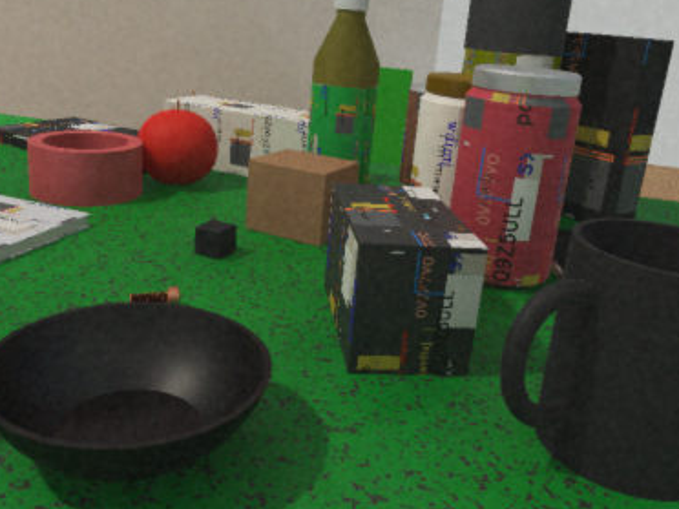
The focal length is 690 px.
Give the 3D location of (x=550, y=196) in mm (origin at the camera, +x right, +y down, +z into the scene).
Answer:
(142, -40, 469)

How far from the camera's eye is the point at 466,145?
477 mm

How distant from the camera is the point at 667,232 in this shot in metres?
0.326

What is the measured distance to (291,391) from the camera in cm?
34.1

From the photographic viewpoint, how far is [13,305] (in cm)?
39.9

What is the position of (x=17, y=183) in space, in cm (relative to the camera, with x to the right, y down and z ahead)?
(-30.5, -6.7, 63.6)

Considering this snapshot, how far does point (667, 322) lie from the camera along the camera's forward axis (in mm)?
265

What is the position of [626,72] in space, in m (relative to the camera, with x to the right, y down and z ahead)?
(0.256, -0.163, 0.616)

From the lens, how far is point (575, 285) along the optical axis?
0.276 metres

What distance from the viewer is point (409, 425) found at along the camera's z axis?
0.323 meters

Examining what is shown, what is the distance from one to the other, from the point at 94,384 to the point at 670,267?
27.4 cm

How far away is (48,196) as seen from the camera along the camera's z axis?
23.01 inches

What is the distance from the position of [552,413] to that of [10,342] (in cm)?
23.1

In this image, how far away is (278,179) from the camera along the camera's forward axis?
0.542m
